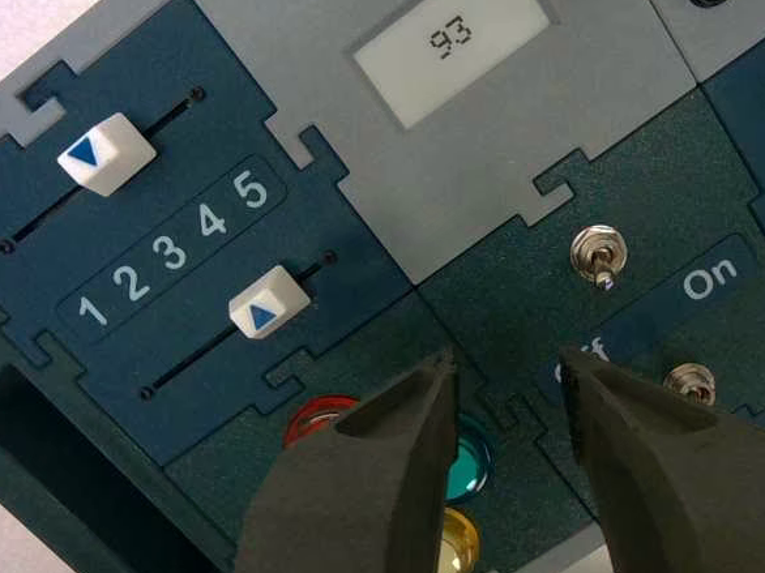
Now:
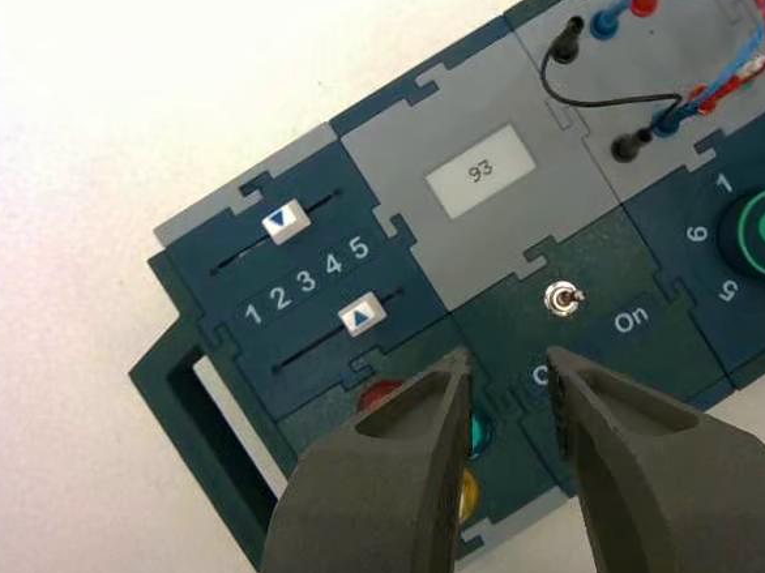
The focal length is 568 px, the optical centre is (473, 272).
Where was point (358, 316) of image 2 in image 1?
[257, 313]
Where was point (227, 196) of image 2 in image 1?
[1, 112]
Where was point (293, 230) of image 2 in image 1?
[122, 170]
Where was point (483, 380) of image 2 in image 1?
[475, 382]
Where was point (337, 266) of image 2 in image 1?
[218, 225]
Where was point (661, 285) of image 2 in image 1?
[761, 220]
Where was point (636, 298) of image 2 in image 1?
[719, 244]
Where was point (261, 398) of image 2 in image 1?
[132, 436]
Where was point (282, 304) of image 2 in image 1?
[137, 293]
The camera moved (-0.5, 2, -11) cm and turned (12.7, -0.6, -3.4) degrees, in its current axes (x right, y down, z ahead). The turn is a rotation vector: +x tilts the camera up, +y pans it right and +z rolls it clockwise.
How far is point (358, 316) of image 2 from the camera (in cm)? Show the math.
Same point in image 1: (257, 313)
Lens distortion: small
With the camera's turn undone = (257, 313) rotated by (-12.7, 0.6, 3.4) degrees = (250, 430)
Disparity in y = 430 - 316 = 114 px
Pixels from centre = 430 - 272 = 158 px
Depth = (focal length * move down - pixels from centre * move ahead) / disparity = (568 * 2 - 158 * (-11)) / 114 = (1136 - (-1738)) / 114 = 2874 / 114 = 25.2 cm
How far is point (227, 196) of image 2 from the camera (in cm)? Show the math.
Same point in image 1: (1, 112)
Lens distortion: small
With the camera's turn undone = (1, 112) rotated by (-12.7, 0.6, 3.4) degrees = (36, 217)
Disparity in x = 36 - 227 = -191 px
Pixels from centre = 36 - 473 = -437 px
Depth = (focal length * move right - pixels from centre * move ahead) / disparity = (568 * (-0.5) - (-437) * (-11)) / (-191) = (-284 - 4807) / (-191) = -5091 / (-191) = 26.7 cm
